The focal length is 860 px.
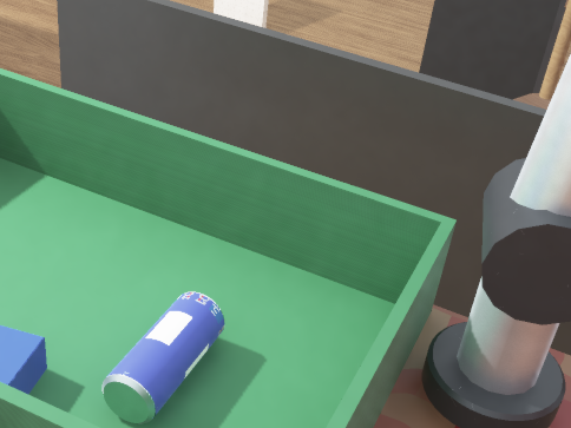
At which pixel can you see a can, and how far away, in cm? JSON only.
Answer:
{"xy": [163, 357], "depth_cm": 73.8}

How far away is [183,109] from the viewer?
1.28 metres

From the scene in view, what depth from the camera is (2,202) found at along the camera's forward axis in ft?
3.22

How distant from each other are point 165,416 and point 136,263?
0.712 feet

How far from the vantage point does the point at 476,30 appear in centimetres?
230.2

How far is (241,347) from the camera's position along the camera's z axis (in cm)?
83.1

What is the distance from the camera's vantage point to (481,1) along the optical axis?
7.410ft

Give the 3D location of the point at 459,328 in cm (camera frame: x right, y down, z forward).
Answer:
(17.0, 11.2, 84.0)

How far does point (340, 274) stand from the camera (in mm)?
920

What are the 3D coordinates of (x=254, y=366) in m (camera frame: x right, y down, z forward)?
(-0.030, 0.144, 0.812)

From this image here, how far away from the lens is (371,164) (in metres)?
1.19

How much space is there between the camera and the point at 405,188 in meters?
1.18
